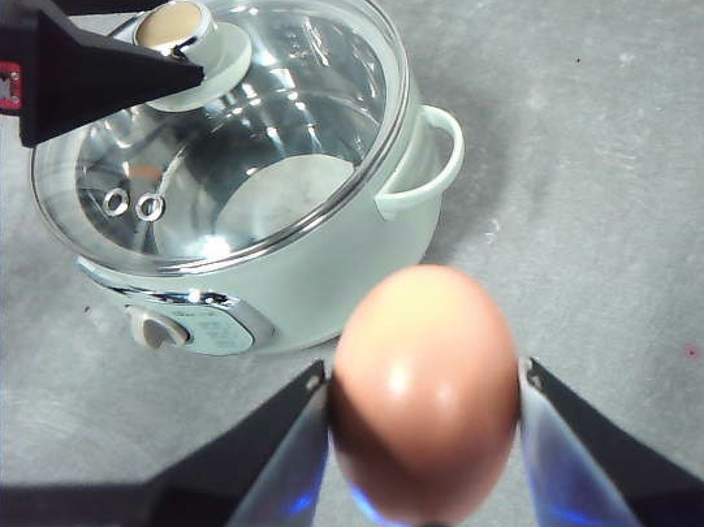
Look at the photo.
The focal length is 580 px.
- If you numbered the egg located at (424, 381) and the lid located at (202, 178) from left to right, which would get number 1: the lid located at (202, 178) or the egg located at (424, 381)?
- The lid.
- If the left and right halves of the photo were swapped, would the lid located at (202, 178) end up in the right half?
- Yes.
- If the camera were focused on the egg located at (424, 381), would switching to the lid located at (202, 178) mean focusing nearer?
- No.
